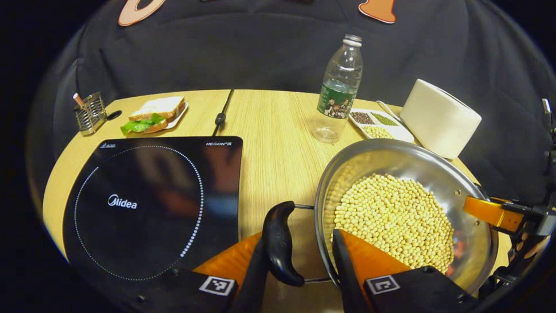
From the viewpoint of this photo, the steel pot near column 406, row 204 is 0.204 m away.
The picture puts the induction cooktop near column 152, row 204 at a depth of 0.149 m.
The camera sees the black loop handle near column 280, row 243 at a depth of 0.112 m.
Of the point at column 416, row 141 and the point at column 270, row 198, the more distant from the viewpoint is the point at column 416, row 141.
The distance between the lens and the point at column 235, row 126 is 0.359 m.
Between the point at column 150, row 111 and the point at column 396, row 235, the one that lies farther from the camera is the point at column 150, row 111.
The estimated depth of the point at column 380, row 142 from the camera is 0.217 m.
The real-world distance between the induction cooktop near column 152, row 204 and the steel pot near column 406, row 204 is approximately 0.318 m.
